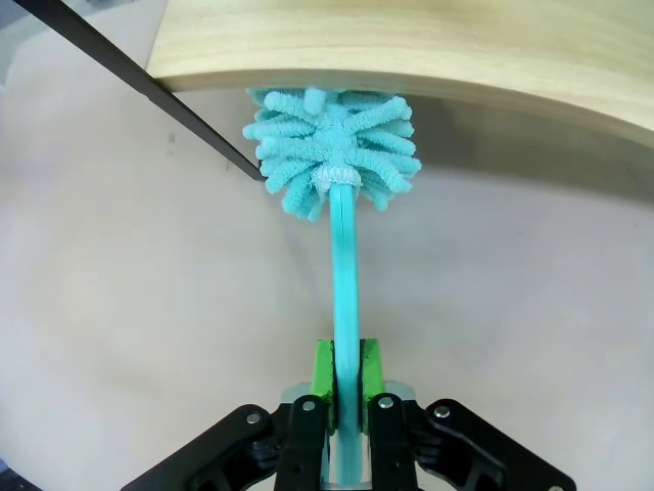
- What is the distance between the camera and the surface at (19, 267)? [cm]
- 30.5 cm
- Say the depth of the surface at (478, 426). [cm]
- 9.0 cm
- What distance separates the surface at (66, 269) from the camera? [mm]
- 296 mm
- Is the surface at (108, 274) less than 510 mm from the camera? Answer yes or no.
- yes
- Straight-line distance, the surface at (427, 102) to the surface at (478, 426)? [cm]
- 24.6 cm
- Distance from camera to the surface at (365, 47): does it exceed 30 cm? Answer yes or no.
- no
